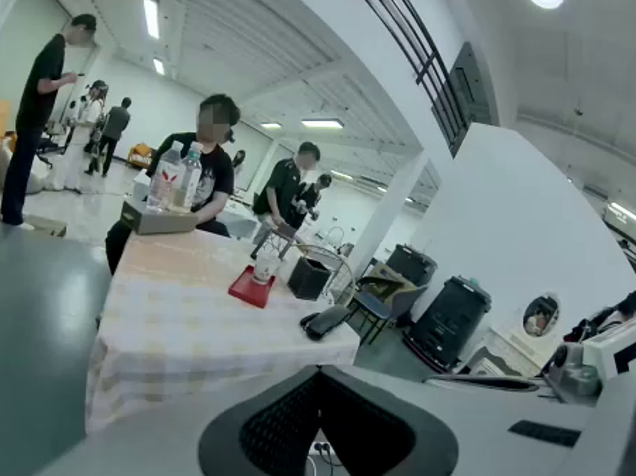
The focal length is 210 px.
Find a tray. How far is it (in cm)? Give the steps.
Pixel: (250, 290)
Opposite edges: (238, 279), (269, 293)
Span in pixels = sqrt((269 - 238)^2 + (293 - 279)^2) = 34 px
Physical span: about 9.6 cm
Distance from the camera = focal length * physical span / span in pixels = 210 * 9.6 / 34 = 59.3 cm
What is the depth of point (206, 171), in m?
1.052
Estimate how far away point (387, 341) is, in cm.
228.9
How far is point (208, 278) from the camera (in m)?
0.520
